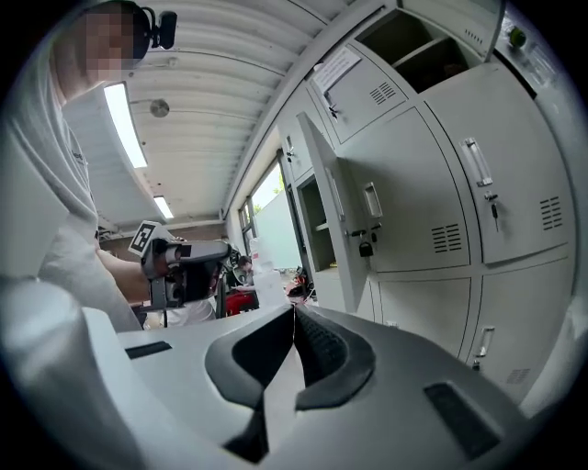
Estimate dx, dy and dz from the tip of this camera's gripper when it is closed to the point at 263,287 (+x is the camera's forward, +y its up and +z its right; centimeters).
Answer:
(147.9, -57.2, -37.7)

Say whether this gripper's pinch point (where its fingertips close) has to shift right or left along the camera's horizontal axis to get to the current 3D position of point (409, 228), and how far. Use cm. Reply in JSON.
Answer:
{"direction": "right", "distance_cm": 30.6}

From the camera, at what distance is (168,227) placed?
341.7cm

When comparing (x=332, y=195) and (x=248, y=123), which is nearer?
(x=332, y=195)

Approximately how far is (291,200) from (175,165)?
86.10 inches

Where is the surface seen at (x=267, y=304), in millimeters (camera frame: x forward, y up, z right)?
(1572, -834, -334)

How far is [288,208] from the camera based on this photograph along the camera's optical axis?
6.211ft

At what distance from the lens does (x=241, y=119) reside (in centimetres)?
150.3

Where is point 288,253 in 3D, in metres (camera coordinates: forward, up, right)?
(2.241, -0.295, -0.119)

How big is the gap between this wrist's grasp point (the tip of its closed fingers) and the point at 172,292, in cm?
20.7

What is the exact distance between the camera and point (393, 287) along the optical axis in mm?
350

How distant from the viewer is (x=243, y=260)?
6.511ft

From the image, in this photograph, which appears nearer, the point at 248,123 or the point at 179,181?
the point at 248,123

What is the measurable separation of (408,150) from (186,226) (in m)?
5.20

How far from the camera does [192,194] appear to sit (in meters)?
2.87

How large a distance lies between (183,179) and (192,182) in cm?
22.1

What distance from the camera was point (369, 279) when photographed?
1.359 feet

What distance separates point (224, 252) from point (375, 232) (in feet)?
1.31

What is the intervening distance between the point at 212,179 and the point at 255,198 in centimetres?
106.1

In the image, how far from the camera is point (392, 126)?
279mm

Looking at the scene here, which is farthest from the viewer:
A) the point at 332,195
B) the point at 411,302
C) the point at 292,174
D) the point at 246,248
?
the point at 246,248

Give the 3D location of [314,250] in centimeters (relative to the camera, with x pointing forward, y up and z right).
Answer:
(64.5, -6.8, 9.1)

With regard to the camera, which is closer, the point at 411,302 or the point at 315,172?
the point at 315,172

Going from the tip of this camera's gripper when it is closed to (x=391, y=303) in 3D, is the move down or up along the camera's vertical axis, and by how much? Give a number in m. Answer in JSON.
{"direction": "down", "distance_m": 0.156}

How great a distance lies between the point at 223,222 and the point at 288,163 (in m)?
4.51

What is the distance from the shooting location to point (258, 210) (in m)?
3.05

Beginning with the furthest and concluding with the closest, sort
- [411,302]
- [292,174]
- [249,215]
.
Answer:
[249,215] → [292,174] → [411,302]
